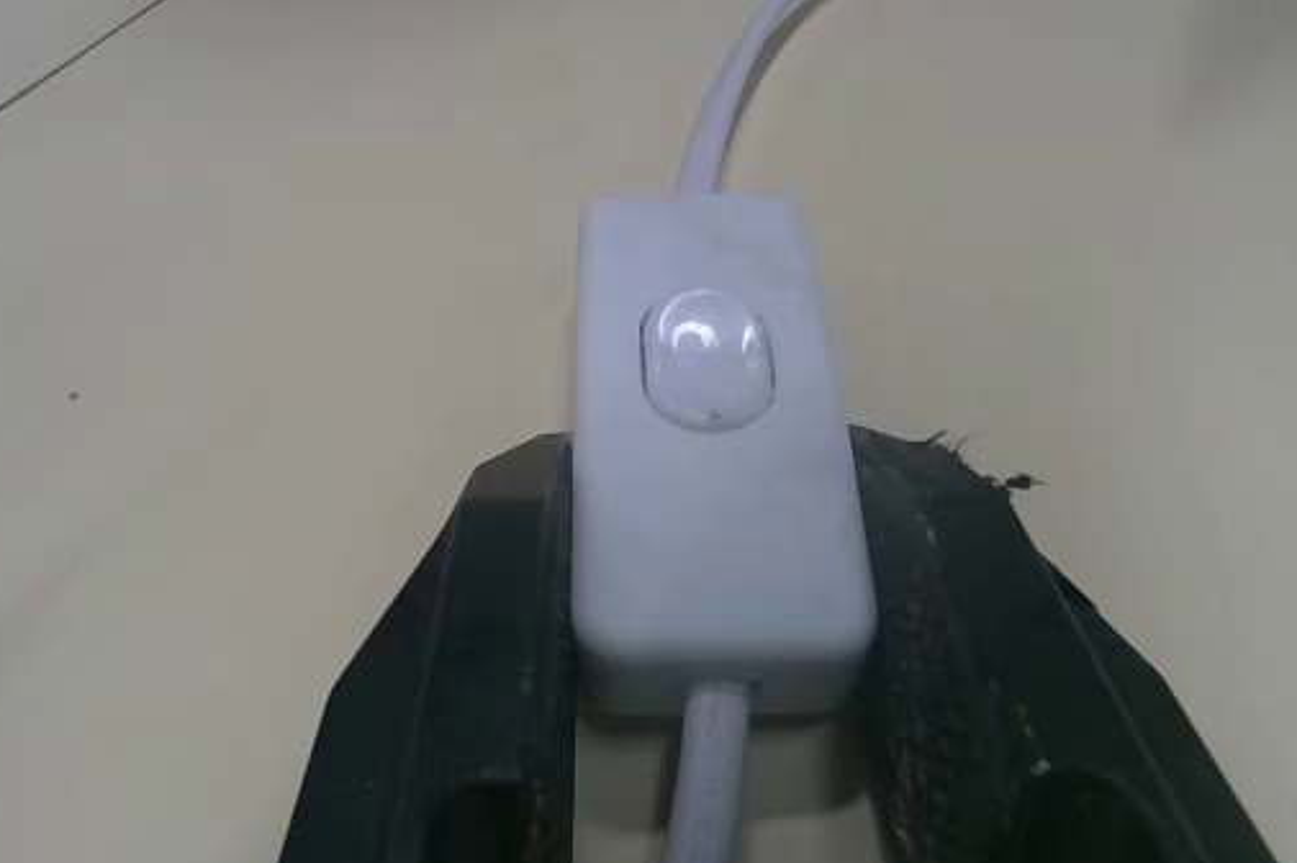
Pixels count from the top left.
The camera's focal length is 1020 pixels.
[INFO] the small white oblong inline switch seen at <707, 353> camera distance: 9cm.
